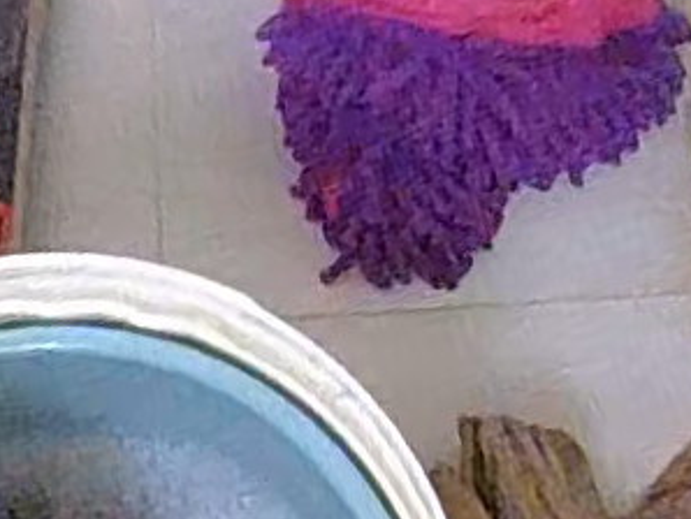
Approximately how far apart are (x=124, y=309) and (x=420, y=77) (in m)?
0.184

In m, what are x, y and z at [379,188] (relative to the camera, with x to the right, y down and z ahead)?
(0.014, -0.029, 0.551)

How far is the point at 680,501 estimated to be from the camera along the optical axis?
0.560 metres

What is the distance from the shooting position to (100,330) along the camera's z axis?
0.405m

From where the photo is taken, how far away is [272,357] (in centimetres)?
40.4

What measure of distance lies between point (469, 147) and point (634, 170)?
9.6 centimetres

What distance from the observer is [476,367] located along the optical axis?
0.586m

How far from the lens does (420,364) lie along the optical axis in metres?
0.585

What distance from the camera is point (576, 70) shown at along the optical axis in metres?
0.549

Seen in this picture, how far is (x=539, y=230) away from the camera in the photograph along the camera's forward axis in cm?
59.6

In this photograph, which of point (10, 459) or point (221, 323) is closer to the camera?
point (221, 323)

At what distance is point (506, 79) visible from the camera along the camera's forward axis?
0.540m

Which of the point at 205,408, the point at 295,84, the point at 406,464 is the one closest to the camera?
the point at 406,464

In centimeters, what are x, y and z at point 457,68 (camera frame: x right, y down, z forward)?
(4.4, -7.6, 53.4)

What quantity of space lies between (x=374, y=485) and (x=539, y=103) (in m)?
0.211

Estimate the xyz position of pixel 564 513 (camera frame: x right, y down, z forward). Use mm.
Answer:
(85, 99, 524)

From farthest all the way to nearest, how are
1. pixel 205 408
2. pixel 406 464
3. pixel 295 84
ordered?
1. pixel 295 84
2. pixel 205 408
3. pixel 406 464

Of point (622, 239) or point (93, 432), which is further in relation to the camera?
point (622, 239)

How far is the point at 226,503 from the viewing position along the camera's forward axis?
493mm

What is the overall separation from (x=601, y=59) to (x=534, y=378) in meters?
0.140

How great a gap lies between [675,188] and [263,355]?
269 mm

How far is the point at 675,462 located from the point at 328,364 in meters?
0.232

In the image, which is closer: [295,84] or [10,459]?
[10,459]
